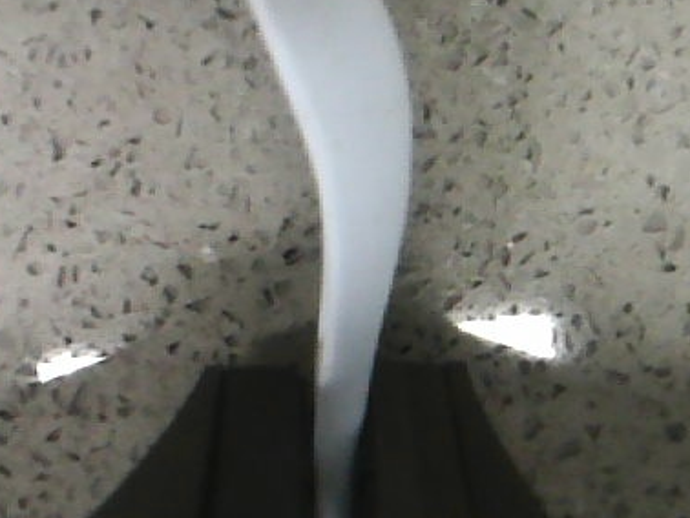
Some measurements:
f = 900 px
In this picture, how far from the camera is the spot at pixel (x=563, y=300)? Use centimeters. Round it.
About 13 centimeters

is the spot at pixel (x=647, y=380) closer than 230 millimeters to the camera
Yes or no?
Yes

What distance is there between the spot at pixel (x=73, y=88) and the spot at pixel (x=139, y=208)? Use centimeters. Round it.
About 2 centimeters

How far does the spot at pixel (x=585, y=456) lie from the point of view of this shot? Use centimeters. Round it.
About 13 centimeters

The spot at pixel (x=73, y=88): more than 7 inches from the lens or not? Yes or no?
No

